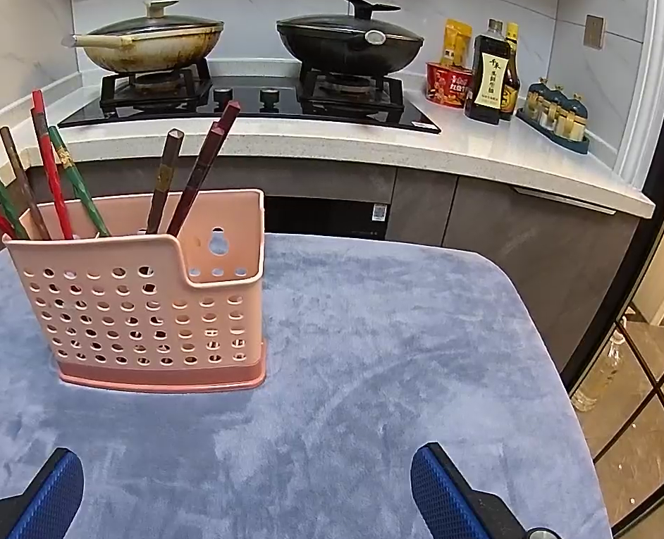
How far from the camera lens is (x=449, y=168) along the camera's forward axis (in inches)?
29.47

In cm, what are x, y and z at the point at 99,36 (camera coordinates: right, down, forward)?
(-36.2, -41.2, 58.7)

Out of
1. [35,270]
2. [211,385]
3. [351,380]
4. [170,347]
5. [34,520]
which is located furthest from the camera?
[351,380]

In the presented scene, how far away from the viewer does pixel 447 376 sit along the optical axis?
37.2 cm

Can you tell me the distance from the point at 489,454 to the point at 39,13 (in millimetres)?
1258

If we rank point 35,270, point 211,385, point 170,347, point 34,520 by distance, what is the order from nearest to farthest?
1. point 34,520
2. point 35,270
3. point 170,347
4. point 211,385

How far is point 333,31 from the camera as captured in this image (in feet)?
2.524

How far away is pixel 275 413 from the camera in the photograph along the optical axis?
0.320 meters

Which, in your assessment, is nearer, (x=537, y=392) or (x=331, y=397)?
(x=331, y=397)

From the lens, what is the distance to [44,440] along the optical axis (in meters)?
0.265

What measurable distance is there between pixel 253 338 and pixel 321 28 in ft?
2.305

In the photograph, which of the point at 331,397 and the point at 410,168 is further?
the point at 410,168

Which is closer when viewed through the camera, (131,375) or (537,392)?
(131,375)

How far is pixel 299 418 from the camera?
1.046ft

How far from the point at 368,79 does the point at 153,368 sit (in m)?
0.845

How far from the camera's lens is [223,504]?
251 millimetres

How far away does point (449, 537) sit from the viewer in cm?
9.2

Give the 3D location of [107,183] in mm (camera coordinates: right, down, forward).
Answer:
(-397, -169, 710)

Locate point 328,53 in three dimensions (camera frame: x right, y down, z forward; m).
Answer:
(0.010, -0.440, 0.816)

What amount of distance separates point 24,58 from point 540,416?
1179mm

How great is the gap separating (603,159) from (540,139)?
0.614 ft

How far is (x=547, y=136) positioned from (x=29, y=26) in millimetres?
1329

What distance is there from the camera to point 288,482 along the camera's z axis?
0.893 ft
